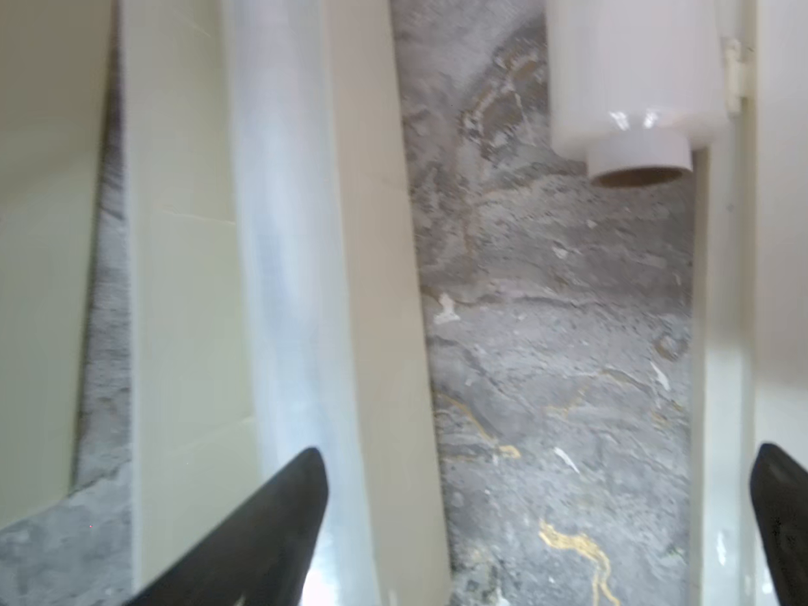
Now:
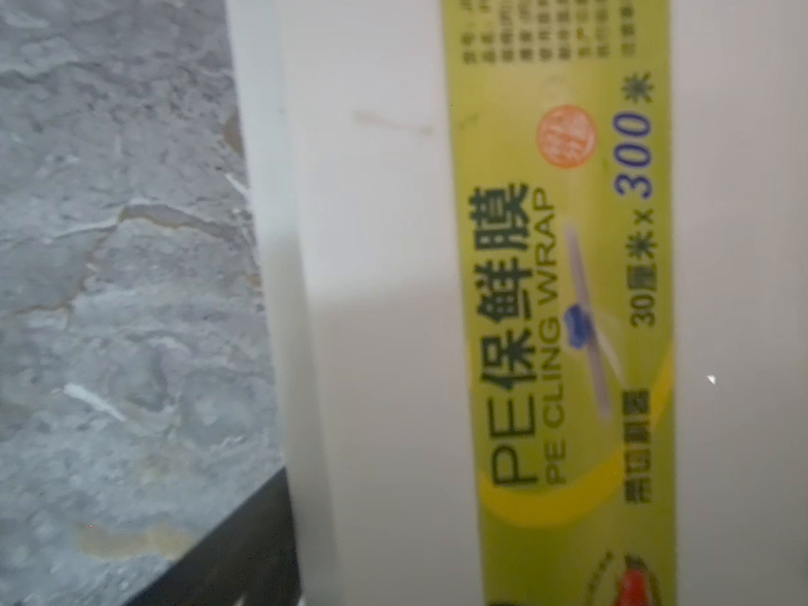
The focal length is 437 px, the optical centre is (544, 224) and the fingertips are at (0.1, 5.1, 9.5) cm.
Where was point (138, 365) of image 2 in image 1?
[591, 445]
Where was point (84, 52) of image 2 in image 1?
[600, 299]
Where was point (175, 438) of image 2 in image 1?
[600, 488]
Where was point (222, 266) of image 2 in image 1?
[641, 405]
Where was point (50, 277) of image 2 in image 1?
[562, 394]
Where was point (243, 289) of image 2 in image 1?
[648, 418]
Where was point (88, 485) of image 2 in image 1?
[553, 502]
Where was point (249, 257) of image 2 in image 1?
[653, 403]
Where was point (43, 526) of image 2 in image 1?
[526, 520]
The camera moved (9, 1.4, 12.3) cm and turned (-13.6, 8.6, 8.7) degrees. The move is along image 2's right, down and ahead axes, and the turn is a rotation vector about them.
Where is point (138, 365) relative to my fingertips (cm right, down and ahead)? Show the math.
In image 1: (591, 445)
Lens distortion: small
Without the rotation = (591, 445) rotated by (13.6, -8.6, -8.7) degrees = (546, 322)
Disparity in x = 546 − 138 = 408 px
Pixels from centre = 546 − 544 = 2 px
Depth = (focal length × move right − pixels from centre × move ahead) / disparity = (437 × 9 − 2 × 12.3) / 408 = (3933 − 24.6) / 408 = 3908.4 / 408 = 9.6 cm
Right of the camera ≈ -8.9 cm
Down from the camera ≈ 2.9 cm
From the fingertips = (right, down, depth) − fingertips = (-8.9, 2.9, 9.6) − (0.1, 5.1, 9.5) = (-9.0, -2.2, 0.1) cm
Between the fingers? no
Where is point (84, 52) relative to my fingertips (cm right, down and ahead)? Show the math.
In image 1: (600, 299)
Lens distortion: small
Without the rotation = (600, 299) rotated by (13.6, -8.6, -8.7) degrees = (536, 190)
Disparity in x = 536 − 84 = 452 px
Pixels from centre = 536 − 544 = -8 px
Depth = (focal length × move right − pixels from centre × move ahead) / disparity = (437 × 9 − (-8) × 12.3) / 452 = (3933 − (-98.4)) / 452 = 4031.4 / 452 = 8.9 cm
Right of the camera ≈ -9.4 cm
Down from the camera ≈ -3.3 cm
From the fingertips = (right, down, depth) − fingertips = (-9.4, -3.3, 8.9) − (0.1, 5.1, 9.5) = (-9.5, -8.4, -0.6) cm
Between the fingers? no
